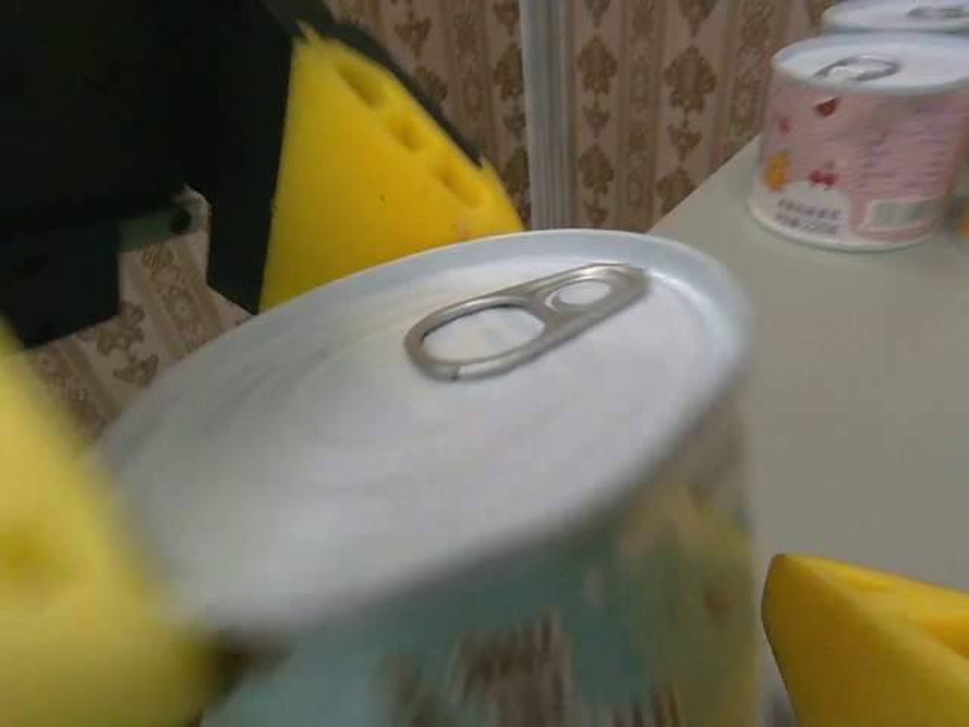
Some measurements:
Figure out whether the can seen at (866, 124) lies left or right of the hand. Tell me briefly. The can seen at (866, 124) lies to the gripper's right.
Tool tip moves 10 inches along its heading. Still short of the can seen at (866, 124) afterwards? no
